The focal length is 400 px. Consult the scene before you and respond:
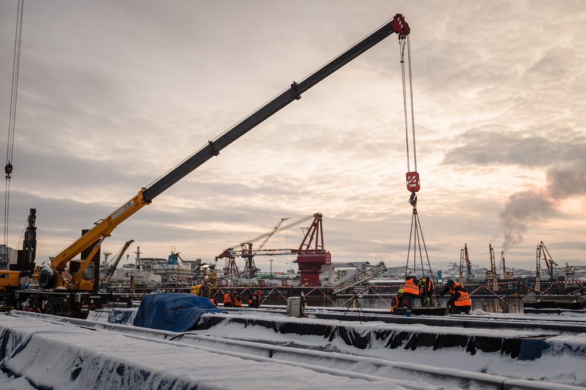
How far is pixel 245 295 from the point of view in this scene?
4762 centimetres

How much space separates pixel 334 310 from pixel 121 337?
889cm

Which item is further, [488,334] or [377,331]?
[377,331]

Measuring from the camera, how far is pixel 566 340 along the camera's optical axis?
226 inches

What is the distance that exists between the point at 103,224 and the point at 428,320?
14.4 m

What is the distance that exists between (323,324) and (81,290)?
512 inches

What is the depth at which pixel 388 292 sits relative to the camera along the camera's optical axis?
78625 millimetres

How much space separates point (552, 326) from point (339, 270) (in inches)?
2524

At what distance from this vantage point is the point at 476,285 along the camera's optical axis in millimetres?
71938

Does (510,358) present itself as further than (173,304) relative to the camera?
No

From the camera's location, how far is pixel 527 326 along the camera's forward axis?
8.45 metres

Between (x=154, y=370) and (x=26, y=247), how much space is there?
132 feet

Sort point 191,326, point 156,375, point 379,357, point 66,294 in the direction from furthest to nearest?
point 66,294, point 191,326, point 379,357, point 156,375

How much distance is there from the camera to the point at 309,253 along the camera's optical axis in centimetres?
6894

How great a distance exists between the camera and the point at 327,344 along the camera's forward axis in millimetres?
8109

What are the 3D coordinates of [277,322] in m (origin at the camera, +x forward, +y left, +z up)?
(9.40, 0.35, -2.97)

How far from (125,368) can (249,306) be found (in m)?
14.3

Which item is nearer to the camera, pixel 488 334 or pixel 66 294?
pixel 488 334

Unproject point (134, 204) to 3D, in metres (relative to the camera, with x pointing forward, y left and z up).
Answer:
(17.73, 6.98, -0.43)

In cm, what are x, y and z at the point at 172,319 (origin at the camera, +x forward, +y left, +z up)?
(1070, 320, -331)

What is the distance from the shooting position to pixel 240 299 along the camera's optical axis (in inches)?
779

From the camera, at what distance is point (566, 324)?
26.6 ft

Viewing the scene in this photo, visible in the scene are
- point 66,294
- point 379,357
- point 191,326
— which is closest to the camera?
point 379,357
